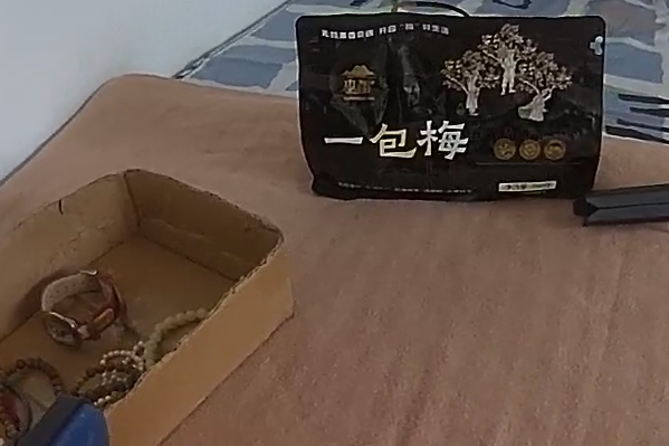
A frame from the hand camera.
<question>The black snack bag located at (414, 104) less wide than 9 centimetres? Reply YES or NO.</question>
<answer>NO.</answer>
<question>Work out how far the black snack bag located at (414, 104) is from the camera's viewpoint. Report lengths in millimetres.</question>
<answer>The camera is 525 millimetres from the black snack bag located at (414, 104).</answer>
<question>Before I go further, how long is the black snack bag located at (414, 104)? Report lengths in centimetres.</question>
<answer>It comes to about 23.4 centimetres.</answer>
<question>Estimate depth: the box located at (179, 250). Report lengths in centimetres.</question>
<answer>Depth: 49.3 centimetres.</answer>
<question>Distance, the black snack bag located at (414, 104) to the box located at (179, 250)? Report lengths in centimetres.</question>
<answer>About 21.0 centimetres, straight-line.</answer>
